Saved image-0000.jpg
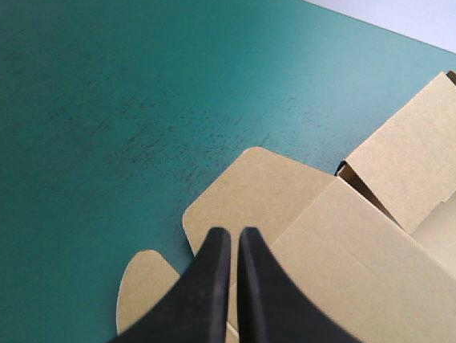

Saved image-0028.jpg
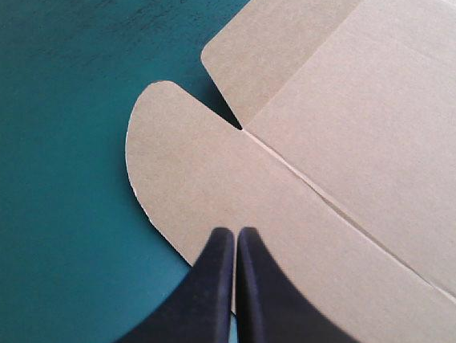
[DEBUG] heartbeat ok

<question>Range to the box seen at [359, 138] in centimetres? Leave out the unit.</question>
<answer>28.6</answer>
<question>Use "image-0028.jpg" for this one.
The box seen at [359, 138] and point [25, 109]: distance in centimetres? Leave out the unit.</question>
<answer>30.2</answer>
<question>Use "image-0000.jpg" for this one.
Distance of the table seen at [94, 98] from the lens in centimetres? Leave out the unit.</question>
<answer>56.9</answer>
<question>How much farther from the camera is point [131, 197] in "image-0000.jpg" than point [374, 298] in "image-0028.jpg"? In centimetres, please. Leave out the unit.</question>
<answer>25.0</answer>
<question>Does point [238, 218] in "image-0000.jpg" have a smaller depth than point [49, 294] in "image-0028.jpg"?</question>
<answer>nope</answer>
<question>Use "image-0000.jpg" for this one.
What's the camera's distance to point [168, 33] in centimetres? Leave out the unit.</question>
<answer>63.7</answer>
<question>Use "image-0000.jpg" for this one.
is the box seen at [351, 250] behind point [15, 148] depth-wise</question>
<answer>nope</answer>
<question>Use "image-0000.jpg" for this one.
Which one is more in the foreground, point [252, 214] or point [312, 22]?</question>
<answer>point [252, 214]</answer>
